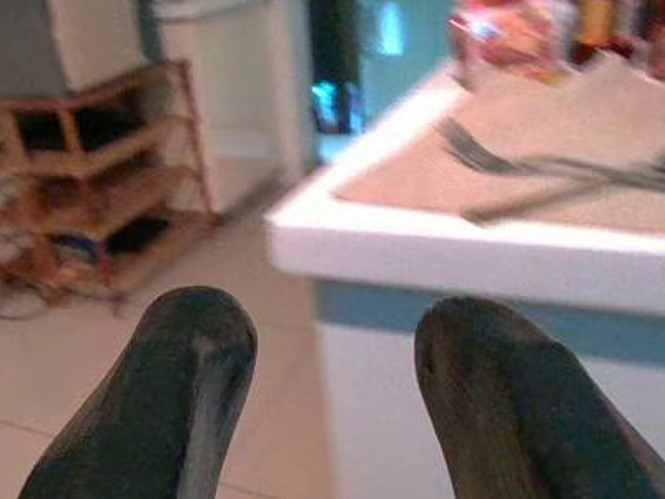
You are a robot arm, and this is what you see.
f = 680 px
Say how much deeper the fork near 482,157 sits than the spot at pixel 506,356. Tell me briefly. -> My estimate is 37.0 centimetres.
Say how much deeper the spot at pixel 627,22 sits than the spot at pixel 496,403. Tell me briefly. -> My estimate is 56.9 centimetres.
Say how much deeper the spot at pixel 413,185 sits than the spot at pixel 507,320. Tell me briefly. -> My estimate is 33.0 centimetres.
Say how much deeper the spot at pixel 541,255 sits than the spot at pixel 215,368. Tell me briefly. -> My estimate is 25.7 centimetres.
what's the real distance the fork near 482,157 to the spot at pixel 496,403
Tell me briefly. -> About 38.9 centimetres apart.
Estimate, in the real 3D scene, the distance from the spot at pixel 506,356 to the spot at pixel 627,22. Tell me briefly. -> Approximately 65.9 centimetres.
